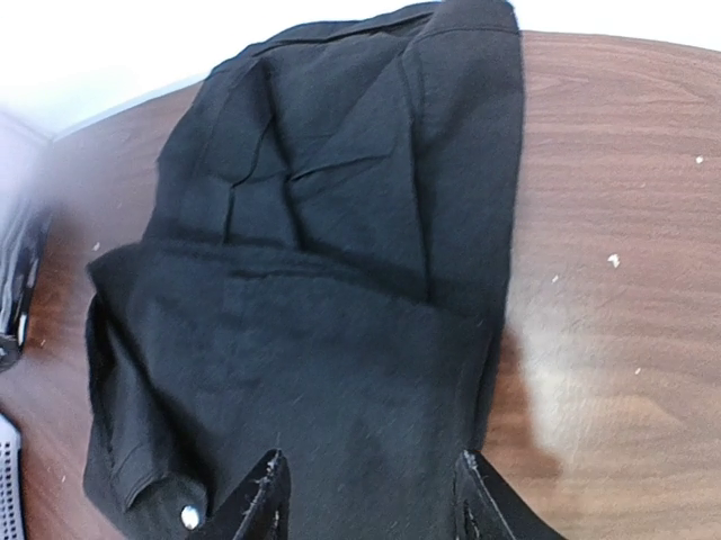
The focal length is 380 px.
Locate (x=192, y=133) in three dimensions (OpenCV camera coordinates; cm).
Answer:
(-13.1, -10.2, 25.6)

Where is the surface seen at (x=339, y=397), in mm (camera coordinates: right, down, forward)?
(-12, 58, 163)

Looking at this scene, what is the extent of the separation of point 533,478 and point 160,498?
0.198 meters

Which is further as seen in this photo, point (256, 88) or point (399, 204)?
point (256, 88)

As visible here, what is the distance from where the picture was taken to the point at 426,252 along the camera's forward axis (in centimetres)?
18.1

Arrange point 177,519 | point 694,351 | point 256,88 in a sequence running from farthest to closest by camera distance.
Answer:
point 256,88, point 177,519, point 694,351

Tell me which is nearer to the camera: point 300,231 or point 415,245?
point 415,245

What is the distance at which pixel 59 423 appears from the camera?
0.891ft

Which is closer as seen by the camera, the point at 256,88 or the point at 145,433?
the point at 145,433

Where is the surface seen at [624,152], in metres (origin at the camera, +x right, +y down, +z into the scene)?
(0.140, -0.062, 0.168)

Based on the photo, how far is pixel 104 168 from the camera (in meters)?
0.350

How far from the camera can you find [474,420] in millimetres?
152

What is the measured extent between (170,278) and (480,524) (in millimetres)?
213

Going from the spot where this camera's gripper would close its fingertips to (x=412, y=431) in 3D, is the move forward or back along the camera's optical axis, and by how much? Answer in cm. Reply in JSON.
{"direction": "forward", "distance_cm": 5.9}

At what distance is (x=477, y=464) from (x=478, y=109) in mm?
177

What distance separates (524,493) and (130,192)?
1.252 feet

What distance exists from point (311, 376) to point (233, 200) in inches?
4.72

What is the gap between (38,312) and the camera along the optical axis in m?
0.335

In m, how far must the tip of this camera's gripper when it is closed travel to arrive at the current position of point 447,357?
0.072

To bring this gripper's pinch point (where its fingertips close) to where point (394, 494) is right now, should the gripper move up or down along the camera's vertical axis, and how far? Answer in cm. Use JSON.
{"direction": "down", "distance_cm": 4.5}

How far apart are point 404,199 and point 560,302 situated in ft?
0.296

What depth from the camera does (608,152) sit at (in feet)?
0.561

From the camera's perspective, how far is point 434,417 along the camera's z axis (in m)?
0.151

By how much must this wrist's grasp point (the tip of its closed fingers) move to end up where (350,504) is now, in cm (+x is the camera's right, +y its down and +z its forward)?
(-0.8, 5.3, 5.8)

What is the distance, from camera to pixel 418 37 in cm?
19.3

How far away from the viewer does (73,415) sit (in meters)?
0.264

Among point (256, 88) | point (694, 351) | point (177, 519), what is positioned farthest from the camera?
point (256, 88)
